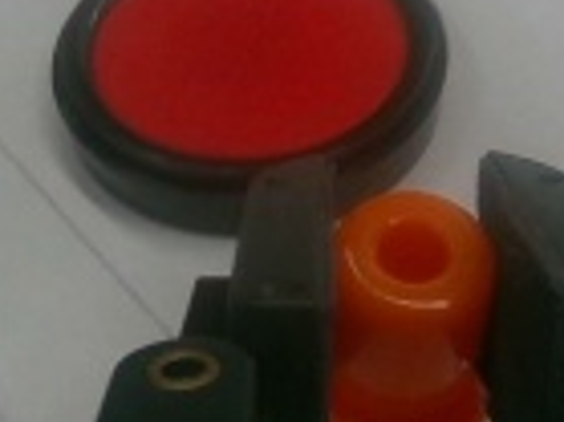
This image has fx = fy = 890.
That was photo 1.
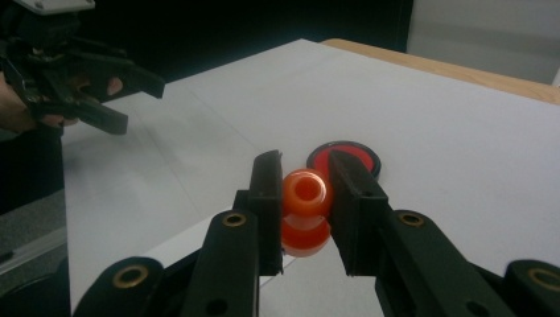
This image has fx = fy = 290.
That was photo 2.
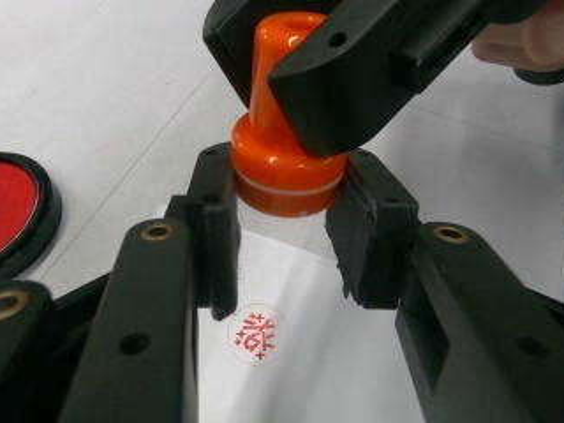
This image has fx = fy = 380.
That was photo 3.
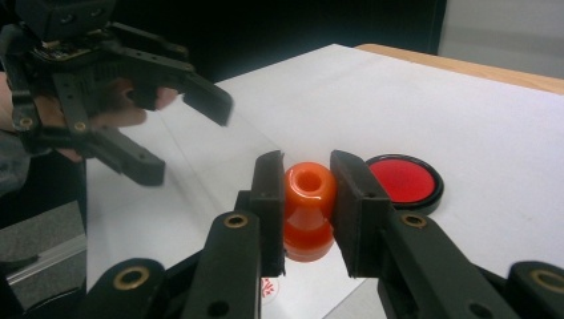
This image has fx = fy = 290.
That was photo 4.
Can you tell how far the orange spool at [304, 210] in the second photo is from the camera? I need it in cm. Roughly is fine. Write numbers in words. Nine centimetres
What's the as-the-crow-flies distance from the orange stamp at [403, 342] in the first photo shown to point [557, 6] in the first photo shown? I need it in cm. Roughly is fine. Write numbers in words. Eleven centimetres
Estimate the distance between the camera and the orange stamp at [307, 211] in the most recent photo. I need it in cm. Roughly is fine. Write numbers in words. Nine centimetres
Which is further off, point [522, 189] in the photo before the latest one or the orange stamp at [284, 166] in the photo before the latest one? Point [522, 189] in the photo before the latest one
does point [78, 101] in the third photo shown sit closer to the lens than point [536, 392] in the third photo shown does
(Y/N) N
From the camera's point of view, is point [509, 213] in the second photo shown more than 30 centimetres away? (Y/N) N
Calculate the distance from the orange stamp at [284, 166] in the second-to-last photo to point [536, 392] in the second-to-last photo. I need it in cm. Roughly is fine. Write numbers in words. Six centimetres
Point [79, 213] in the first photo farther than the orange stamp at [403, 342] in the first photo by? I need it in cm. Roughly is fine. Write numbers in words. Six centimetres
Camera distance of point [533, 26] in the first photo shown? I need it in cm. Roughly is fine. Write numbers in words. Seventeen centimetres
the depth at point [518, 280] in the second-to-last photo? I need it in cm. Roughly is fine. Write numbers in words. Seven centimetres
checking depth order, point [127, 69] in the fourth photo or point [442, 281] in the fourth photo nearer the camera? Point [442, 281] in the fourth photo
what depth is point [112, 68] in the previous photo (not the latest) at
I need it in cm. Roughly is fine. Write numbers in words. Twenty-three centimetres
